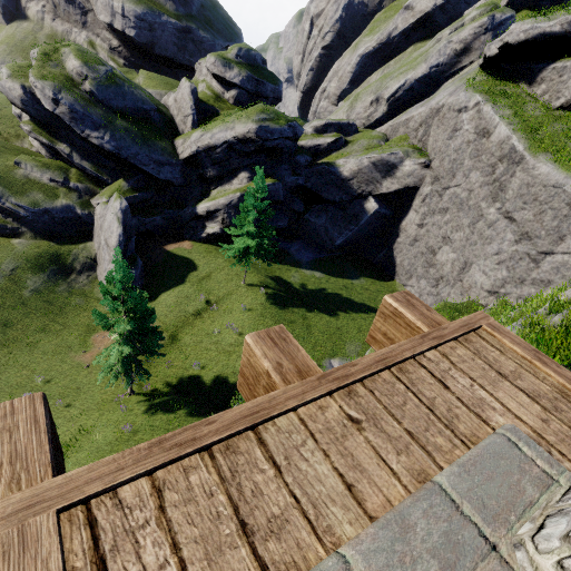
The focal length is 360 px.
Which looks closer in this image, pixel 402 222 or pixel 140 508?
pixel 140 508

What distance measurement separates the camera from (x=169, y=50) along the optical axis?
50.5 m

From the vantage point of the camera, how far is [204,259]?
115 ft

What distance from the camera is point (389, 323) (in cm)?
291

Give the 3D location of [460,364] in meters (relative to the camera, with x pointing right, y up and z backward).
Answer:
(1.11, -0.50, -2.26)

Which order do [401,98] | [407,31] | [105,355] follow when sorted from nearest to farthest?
[105,355] < [401,98] < [407,31]

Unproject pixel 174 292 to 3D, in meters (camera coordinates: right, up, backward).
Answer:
(-10.10, -0.62, -32.20)

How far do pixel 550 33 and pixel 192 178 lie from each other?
31.5 meters

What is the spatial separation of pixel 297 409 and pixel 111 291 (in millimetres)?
19486

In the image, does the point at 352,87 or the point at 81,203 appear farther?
the point at 352,87

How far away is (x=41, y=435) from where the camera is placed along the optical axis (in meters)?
1.48

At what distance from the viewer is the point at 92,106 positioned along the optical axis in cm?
3210

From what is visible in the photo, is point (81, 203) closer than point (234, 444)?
No

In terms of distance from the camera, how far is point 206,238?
37.1 metres

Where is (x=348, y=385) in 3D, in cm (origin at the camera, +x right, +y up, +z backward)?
(34, -54, -193)

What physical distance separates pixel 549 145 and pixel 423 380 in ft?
95.3

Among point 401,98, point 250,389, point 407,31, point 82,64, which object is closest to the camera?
point 250,389

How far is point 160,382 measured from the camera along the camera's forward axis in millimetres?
25128

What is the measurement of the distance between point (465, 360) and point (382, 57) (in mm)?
67097

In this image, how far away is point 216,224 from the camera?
35.7 meters

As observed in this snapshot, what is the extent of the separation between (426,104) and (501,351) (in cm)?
3896

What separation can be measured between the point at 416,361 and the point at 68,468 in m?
21.5

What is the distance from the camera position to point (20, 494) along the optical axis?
1207mm
